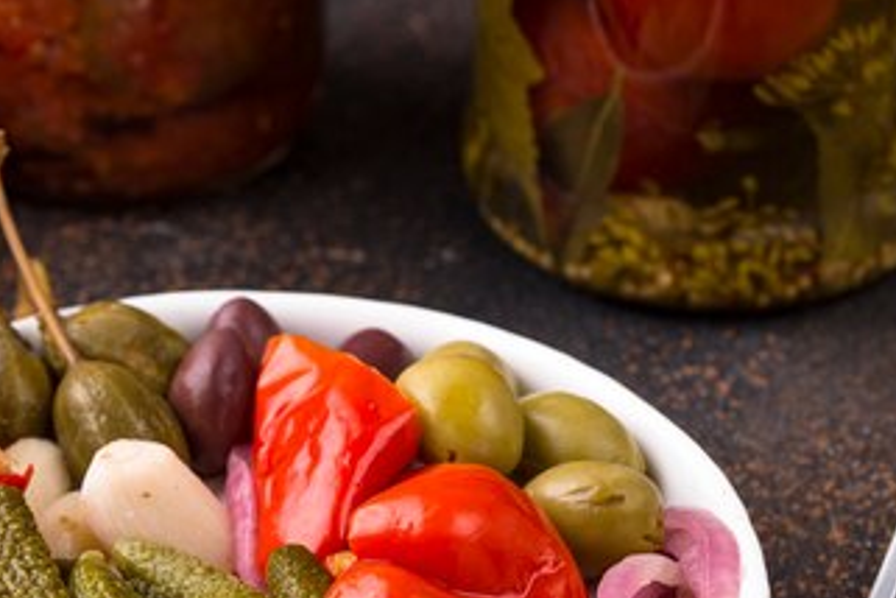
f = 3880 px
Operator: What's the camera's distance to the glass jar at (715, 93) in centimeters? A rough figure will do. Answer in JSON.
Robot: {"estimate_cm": 66}
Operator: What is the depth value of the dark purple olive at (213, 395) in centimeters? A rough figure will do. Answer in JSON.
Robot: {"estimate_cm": 62}
